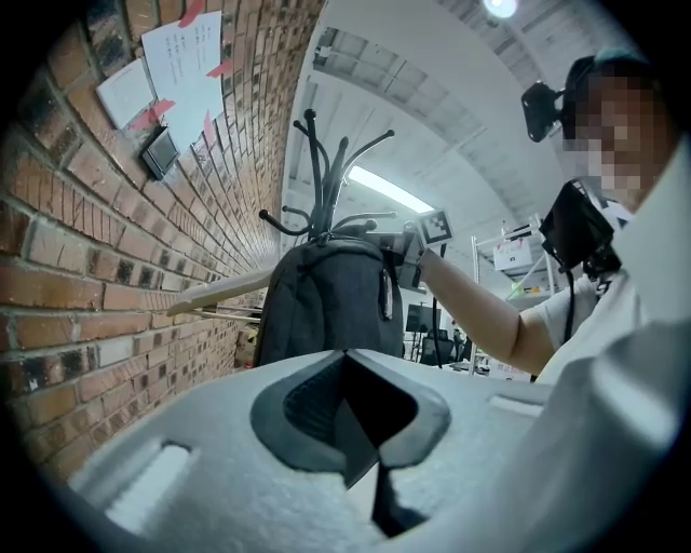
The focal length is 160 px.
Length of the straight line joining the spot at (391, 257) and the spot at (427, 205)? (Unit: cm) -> Roughly 175.0 cm in a straight line.
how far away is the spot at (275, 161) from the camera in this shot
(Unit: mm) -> Around 1103 mm.
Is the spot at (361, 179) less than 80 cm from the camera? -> no
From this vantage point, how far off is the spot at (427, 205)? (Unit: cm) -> 166.1 cm from the camera.
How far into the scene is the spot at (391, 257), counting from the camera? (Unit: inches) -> The camera is 12.1 in from the spot at (391, 257).
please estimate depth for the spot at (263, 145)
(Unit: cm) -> 74.2 cm from the camera.
